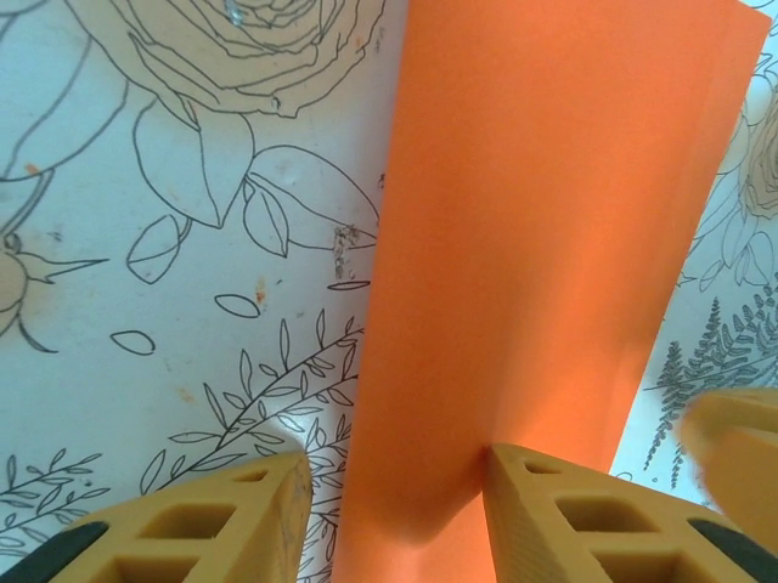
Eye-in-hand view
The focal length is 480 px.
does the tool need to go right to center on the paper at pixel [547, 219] Yes.
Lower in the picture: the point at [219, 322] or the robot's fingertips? The robot's fingertips.
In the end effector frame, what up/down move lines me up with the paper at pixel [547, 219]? Up: 1.8 inches.
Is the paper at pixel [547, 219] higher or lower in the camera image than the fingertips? Higher.
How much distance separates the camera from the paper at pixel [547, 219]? About 3.6 inches.
